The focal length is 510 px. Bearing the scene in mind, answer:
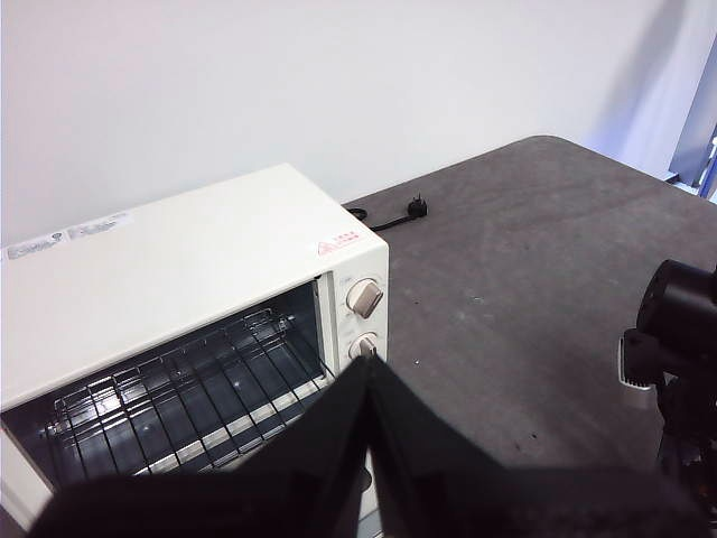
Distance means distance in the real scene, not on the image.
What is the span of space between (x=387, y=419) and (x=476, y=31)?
93.6 cm

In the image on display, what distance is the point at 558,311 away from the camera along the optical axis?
2.280 feet

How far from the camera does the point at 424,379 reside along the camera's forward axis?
60.8cm

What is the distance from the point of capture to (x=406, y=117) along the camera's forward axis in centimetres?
90.9

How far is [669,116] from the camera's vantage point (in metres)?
1.44

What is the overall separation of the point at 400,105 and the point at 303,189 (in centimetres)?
41.0

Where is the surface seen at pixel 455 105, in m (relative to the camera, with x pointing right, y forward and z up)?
(0.167, 0.962, 0.310)

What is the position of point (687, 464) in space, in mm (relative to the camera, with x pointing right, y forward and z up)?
(229, 364, -139)

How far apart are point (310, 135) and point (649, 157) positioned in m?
1.15

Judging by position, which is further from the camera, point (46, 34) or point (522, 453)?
point (46, 34)

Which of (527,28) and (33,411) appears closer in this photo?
(33,411)

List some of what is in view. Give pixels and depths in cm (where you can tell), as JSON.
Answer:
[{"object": "cream-white oven", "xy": [168, 268], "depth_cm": 45.2}, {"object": "black power cable", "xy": [418, 209]}]

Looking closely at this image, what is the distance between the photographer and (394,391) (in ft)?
0.35

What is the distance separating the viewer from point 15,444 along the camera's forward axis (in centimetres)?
36.7

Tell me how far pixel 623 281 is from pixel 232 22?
0.65m

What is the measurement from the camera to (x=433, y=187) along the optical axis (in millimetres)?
970

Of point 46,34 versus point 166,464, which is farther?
point 46,34

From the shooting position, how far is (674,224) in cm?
84.7
